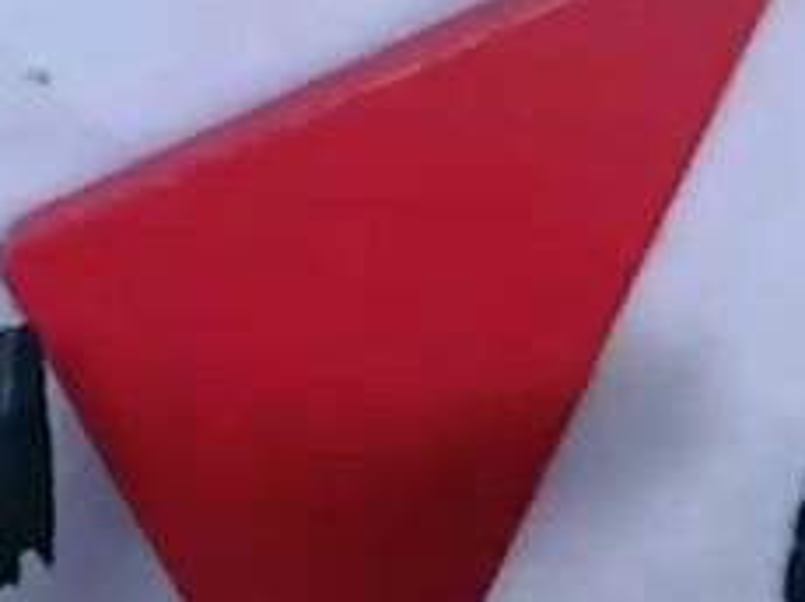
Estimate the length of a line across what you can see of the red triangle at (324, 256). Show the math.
Real span ≈ 4.1 cm
Edges: (129, 164), (588, 381)
Span in the image = sqrt((588 - 129)^2 + (381 - 164)^2) = 508 px
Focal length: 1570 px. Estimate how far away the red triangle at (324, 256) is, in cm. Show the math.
Distance = focal length * real span / span in the image = 1570 * 4.1 / 508 = 12.7 cm
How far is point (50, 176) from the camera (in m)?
0.134
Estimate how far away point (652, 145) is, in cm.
12.0
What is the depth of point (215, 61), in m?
0.129
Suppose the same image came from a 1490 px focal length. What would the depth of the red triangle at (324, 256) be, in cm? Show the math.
Distance = focal length * real span / span in the image = 1490 * 4.1 / 508 = 12.0 cm
